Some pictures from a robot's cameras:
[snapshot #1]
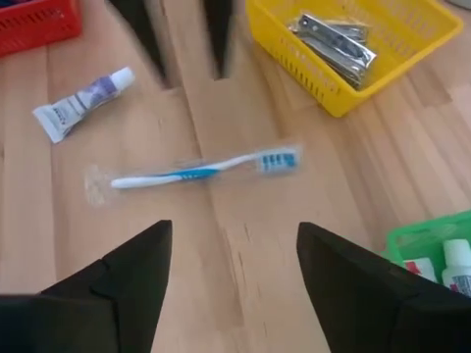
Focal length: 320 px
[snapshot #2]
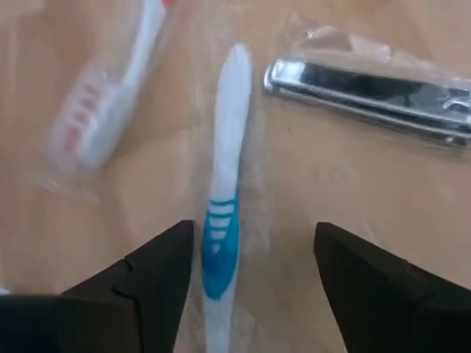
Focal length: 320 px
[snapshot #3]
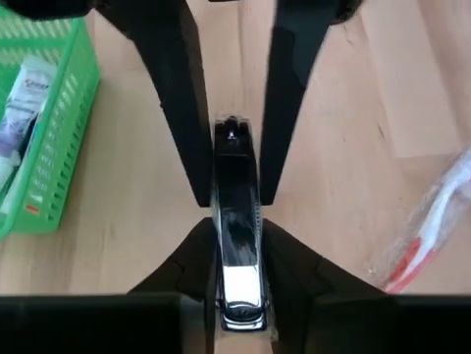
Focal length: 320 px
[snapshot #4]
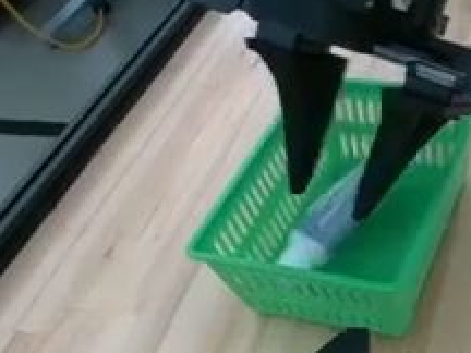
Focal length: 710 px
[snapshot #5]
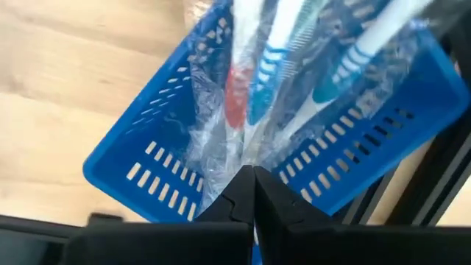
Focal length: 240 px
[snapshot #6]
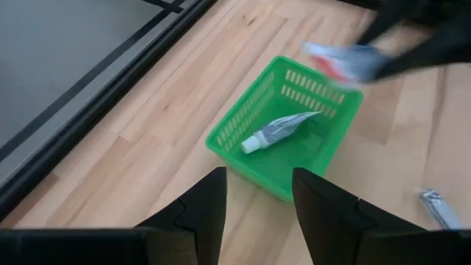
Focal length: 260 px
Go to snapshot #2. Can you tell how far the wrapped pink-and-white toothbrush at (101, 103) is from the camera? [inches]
4.7
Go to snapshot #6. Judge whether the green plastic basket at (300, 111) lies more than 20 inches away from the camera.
No.
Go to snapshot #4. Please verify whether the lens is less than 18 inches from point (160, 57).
No.
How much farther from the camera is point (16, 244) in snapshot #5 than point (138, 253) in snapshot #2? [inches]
4.7
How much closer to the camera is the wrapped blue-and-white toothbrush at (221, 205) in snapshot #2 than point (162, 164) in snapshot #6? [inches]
7.6
